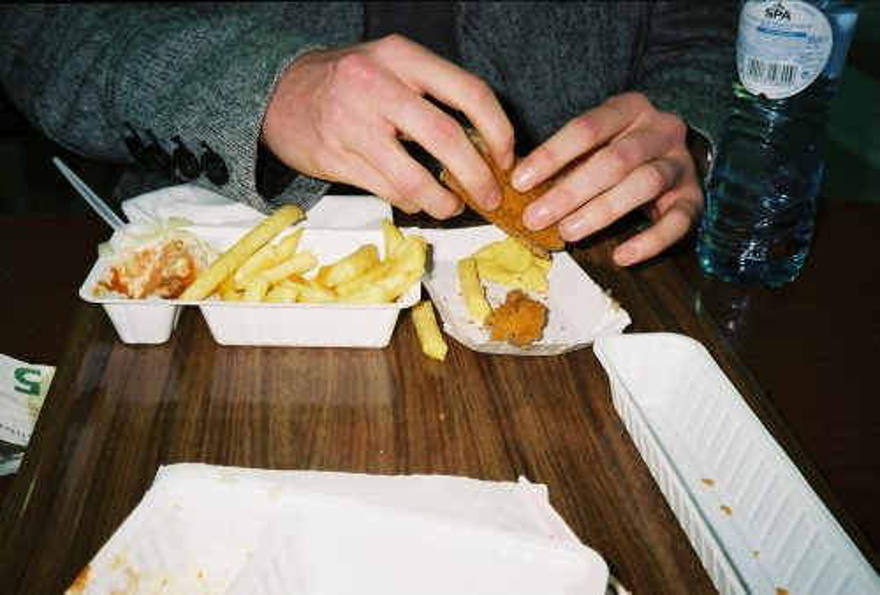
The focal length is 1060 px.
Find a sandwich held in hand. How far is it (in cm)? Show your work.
Location: (509, 205)
Edge pixels: (469, 136), (560, 249)
Apparent size = sqrt((560 - 469)^2 + (249 - 136)^2) = 145 px
Physical size: about 8.6 cm
Depth = focal length * physical size / apparent size = 1060 * 8.6 / 145 = 62.9 cm
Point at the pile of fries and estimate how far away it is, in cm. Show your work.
Location: (303, 271)
Edge pixels: (196, 279), (425, 263)
Apparent size = sqrt((425 - 196)^2 + (279 - 263)^2) = 230 px
Physical size: about 12.7 cm
Depth = focal length * physical size / apparent size = 1060 * 12.7 / 230 = 58.5 cm
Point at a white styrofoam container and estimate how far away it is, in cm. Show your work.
Location: (263, 314)
Edge pixels: (87, 300), (418, 300)
Apparent size = 418 - 87 = 331 px
Physical size: about 18.0 cm
Depth = focal length * physical size / apparent size = 1060 * 18.0 / 331 = 57.6 cm
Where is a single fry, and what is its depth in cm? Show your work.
Location: (242, 250)
Edge pixels: (180, 298), (296, 206)
Apparent size = sqrt((296 - 180)^2 + (298 - 206)^2) = 148 px
Physical size: about 8.2 cm
Depth = focal length * physical size / apparent size = 1060 * 8.2 / 148 = 58.7 cm
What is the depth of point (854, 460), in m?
0.529
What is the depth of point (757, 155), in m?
0.691
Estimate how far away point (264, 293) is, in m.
0.575
